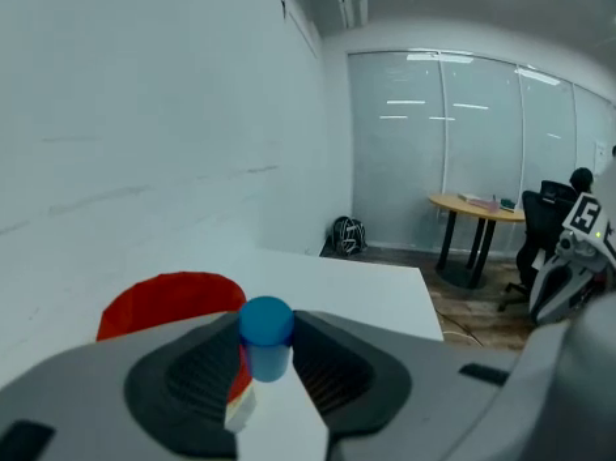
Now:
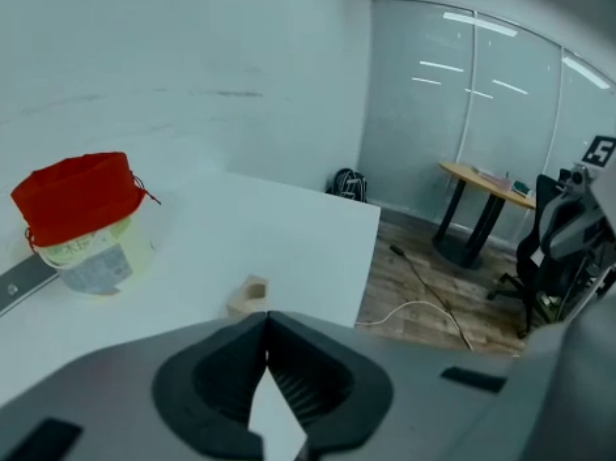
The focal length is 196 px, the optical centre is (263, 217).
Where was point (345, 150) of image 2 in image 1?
[340, 200]
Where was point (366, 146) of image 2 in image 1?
[358, 192]
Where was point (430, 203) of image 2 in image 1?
[425, 233]
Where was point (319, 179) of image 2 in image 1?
[320, 231]
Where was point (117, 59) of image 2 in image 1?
[159, 145]
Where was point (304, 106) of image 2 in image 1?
[305, 167]
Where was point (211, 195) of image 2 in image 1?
[263, 282]
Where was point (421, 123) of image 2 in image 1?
[405, 163]
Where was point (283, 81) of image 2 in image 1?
[291, 149]
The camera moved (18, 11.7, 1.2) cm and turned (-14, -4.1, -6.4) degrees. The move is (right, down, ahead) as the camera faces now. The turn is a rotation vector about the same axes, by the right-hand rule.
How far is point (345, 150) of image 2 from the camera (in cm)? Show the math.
Same point in image 1: (340, 200)
Lens distortion: too large to triangulate
Depth ~ 210.2 cm
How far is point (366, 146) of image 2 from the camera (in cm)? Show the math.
Same point in image 1: (358, 192)
Lens distortion: too large to triangulate
Depth ~ 201.4 cm
